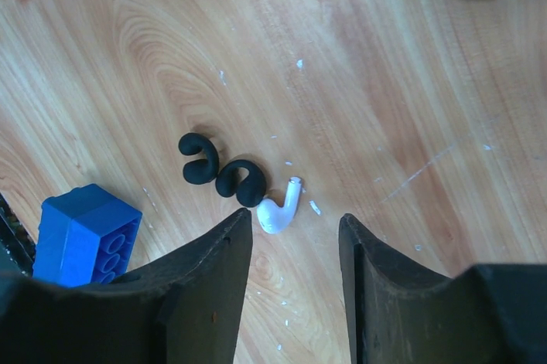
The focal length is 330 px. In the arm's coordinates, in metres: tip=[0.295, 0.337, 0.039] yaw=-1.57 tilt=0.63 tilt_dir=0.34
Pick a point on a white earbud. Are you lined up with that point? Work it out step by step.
White earbud: at (273, 215)
Where the gripper would land if lowered straight down: (306, 199)
Error right in the picture ≈ -0.015 m
Error up in the picture ≈ -0.007 m
Picture right, in the arm's axes = (cos(yaw), sin(yaw)) = (cos(-1.57), sin(-1.57)) = (0.001, -1.000)
Picture up, in the arm's axes = (-sin(yaw), cos(yaw)) = (1.000, 0.001)
Move = error right · picture right + error up · picture up = -0.015 · (0.001, -1.000) + (-0.007) · (1.000, 0.001) = (-0.007, 0.015) m
Target = tip + move = (0.295, 0.337) + (-0.007, 0.015) = (0.288, 0.352) m
Distance to move = √((-0.007)² + 0.015²) = 0.017 m
Lined up (within 0.02 m)? 0.017 < 0.02, so yes
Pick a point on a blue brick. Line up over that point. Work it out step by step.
Blue brick: at (88, 221)
Where the gripper would land if lowered straight down: (306, 199)
Error right in the picture ≈ -0.117 m
Error up in the picture ≈ -0.014 m
Picture right, in the arm's axes = (cos(yaw), sin(yaw)) = (cos(-1.57), sin(-1.57)) = (0.001, -1.000)
Picture up, in the arm's axes = (-sin(yaw), cos(yaw)) = (1.000, 0.001)
Move = error right · picture right + error up · picture up = -0.117 · (0.001, -1.000) + (-0.014) · (1.000, 0.001) = (-0.014, 0.117) m
Target = tip + move = (0.295, 0.337) + (-0.014, 0.117) = (0.281, 0.454) m
Distance to move = √((-0.014)² + 0.117²) = 0.118 m
Already lined up (within 0.02 m)? 0.118 ≥ 0.02, so no
